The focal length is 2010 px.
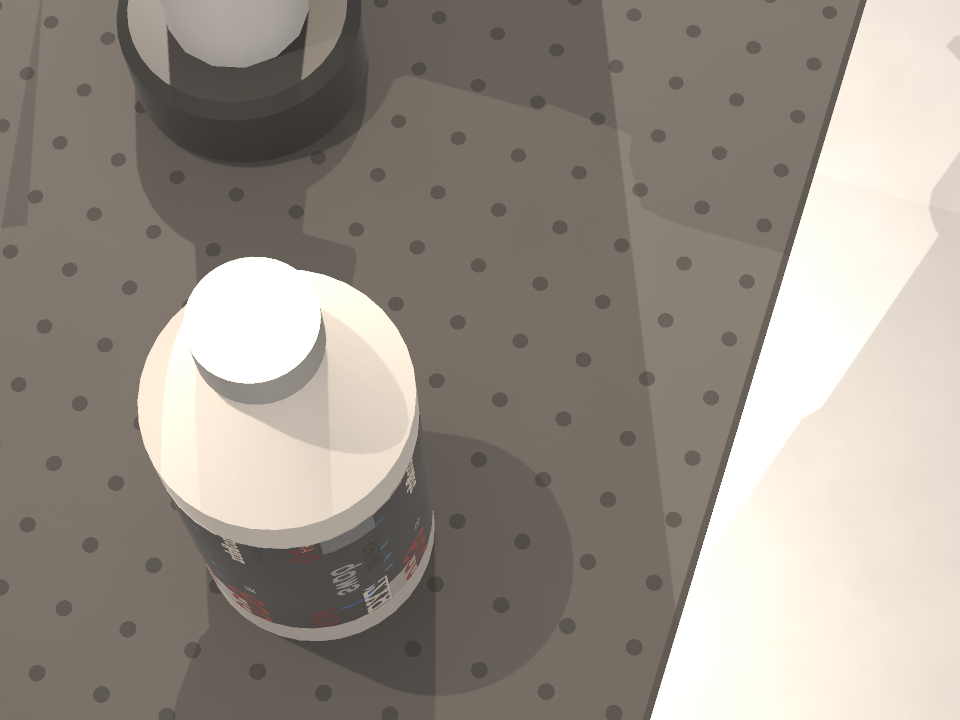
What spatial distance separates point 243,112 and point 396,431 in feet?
0.53

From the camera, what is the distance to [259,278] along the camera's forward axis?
0.44 meters

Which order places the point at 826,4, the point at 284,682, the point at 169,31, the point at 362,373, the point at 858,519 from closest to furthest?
the point at 362,373, the point at 284,682, the point at 169,31, the point at 826,4, the point at 858,519

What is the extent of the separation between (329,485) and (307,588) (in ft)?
0.20

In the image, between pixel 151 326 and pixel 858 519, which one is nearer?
pixel 151 326

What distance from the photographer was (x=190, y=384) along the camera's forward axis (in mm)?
457

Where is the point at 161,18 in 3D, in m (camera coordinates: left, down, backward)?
(0.096, -0.103, -0.604)

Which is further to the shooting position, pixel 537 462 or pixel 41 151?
pixel 41 151

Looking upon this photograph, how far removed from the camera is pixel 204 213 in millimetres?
619

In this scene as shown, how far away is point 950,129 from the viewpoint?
1447mm

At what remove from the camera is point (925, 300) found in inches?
55.05

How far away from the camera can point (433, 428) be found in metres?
0.59

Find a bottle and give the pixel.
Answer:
[292,447]

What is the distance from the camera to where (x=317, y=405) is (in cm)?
45.3

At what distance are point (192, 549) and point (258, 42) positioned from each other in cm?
14.9

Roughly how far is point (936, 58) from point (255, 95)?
973 millimetres

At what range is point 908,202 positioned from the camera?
1426 mm

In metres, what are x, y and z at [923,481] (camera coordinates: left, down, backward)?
(-0.298, 0.082, -1.349)
